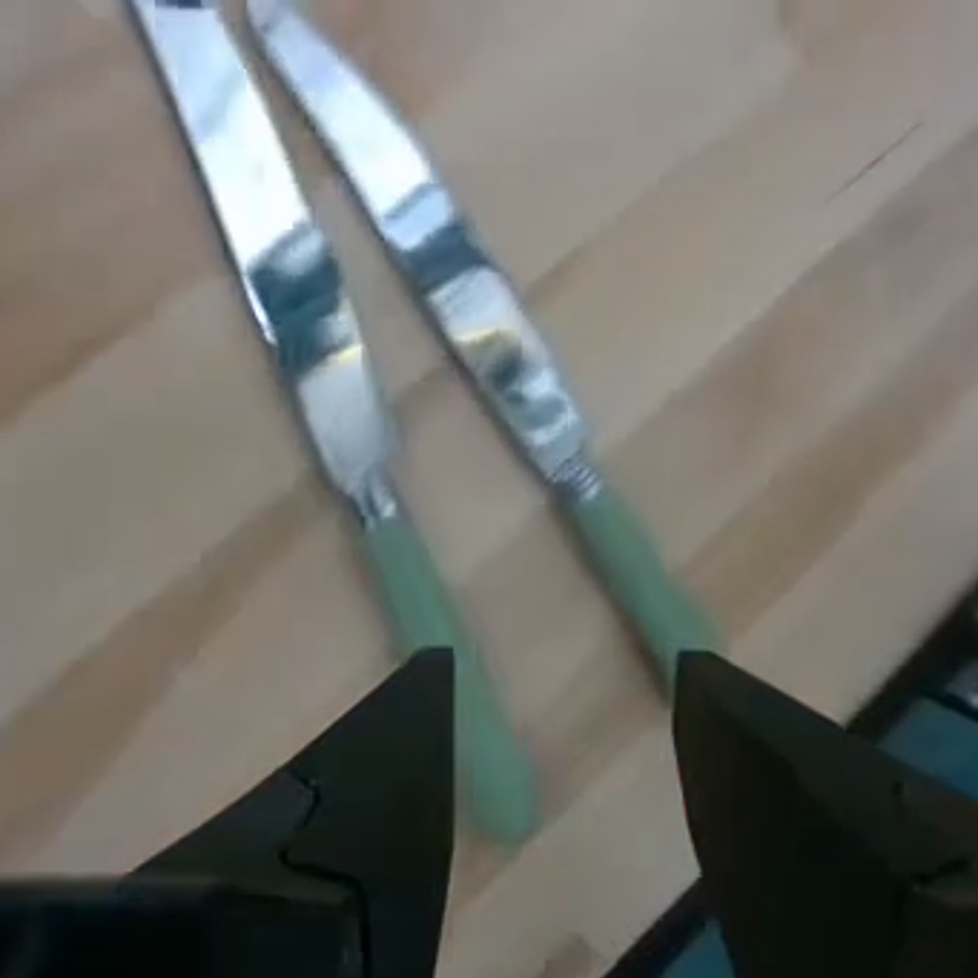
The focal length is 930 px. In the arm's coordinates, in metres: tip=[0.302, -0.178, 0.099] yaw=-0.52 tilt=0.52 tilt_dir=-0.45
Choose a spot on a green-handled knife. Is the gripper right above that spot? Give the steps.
Green-handled knife: pixel (282, 256)
Going straight down, the gripper lands at: (294, 487)
Error right in the picture ≈ 0.000 m
Error up in the picture ≈ 0.046 m
Picture right, in the arm's axes = (cos(yaw), sin(yaw)) = (cos(-0.52), sin(-0.52)) = (0.868, -0.497)
Picture up, in the arm's axes = (-sin(yaw), cos(yaw)) = (0.497, 0.868)
Move = error right * picture right + error up * picture up = 0.000 * (0.868, -0.497) + 0.046 * (0.497, 0.868) = (0.023, 0.040) m
Target = tip + move = (0.302, -0.178) + (0.023, 0.040) = (0.325, -0.138) m
Length of the move = sqrt(0.023^2 + 0.040^2) = 0.046 m
Lined up (within 0.02 m)? 0.046 >= 0.02, so no
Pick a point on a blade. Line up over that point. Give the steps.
Blade: pixel (460, 288)
Going straight down, the gripper lands at: (294, 487)
Error right in the picture ≈ 0.038 m
Error up in the picture ≈ 0.039 m
Picture right, in the arm's axes = (cos(yaw), sin(yaw)) = (cos(-0.52), sin(-0.52)) = (0.868, -0.497)
Picture up, in the arm's axes = (-sin(yaw), cos(yaw)) = (0.497, 0.868)
Move = error right * picture right + error up * picture up = 0.038 * (0.868, -0.497) + 0.039 * (0.497, 0.868) = (0.052, 0.015) m
Target = tip + move = (0.302, -0.178) + (0.052, 0.015) = (0.354, -0.163) m
Length of the move = sqrt(0.052^2 + 0.015^2) = 0.054 m
Lined up to begin with (within 0.02 m)? 0.054 >= 0.02, so no
